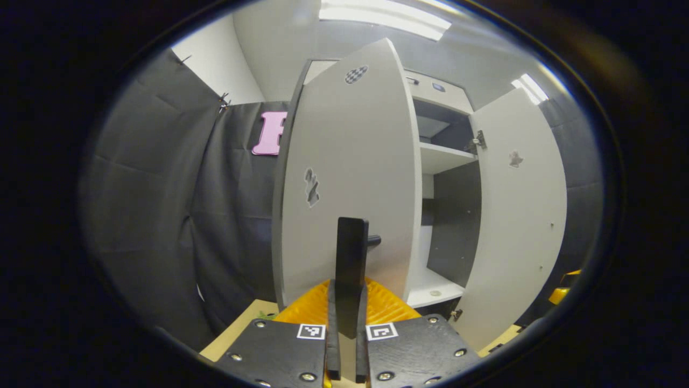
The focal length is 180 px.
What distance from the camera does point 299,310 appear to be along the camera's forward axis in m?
0.083
